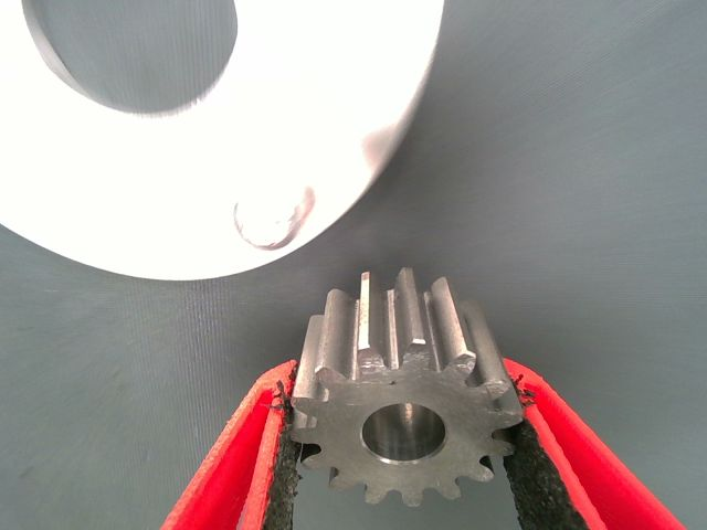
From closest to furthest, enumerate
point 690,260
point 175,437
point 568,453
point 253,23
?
point 568,453 < point 253,23 < point 690,260 < point 175,437

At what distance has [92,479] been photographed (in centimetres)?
16.6

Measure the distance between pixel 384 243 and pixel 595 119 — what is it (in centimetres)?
6.6

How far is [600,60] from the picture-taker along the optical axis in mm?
107

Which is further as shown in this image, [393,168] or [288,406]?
[393,168]

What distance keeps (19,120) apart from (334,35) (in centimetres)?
8.1

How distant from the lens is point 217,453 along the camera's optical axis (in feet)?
0.22

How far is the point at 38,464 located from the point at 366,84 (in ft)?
0.60

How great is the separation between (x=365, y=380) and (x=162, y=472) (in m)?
0.13

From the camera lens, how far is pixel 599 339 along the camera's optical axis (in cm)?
14.1

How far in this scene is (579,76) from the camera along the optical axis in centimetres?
10.8

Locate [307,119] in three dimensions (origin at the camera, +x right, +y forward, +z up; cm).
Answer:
(-1.2, 10.6, 3.8)

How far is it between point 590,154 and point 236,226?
0.325ft

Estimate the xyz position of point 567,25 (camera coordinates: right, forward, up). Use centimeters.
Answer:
(5.2, 10.4, 6.1)

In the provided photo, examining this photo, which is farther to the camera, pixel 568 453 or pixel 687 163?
pixel 687 163

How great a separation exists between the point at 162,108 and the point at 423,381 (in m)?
0.10

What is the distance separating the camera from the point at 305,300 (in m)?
0.14

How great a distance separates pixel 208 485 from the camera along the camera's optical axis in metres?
0.06

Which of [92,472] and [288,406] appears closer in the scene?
[288,406]

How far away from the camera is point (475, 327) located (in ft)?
0.27

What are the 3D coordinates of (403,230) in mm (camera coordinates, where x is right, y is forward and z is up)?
(14, 125, 12)

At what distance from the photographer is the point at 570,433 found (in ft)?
0.23

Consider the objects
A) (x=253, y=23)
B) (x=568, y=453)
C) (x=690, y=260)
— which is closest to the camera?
(x=568, y=453)
